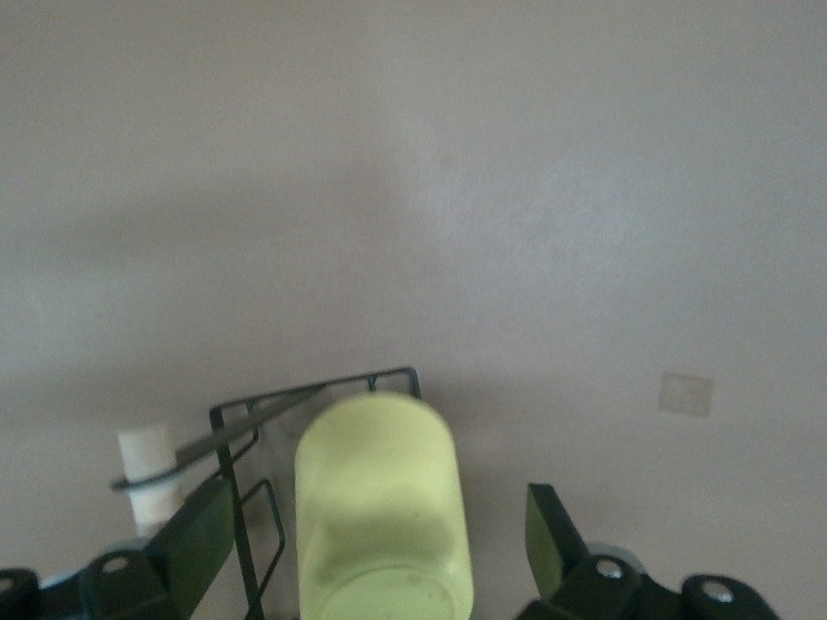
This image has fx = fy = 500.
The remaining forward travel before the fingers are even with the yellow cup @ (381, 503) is 0.5 centimeters.
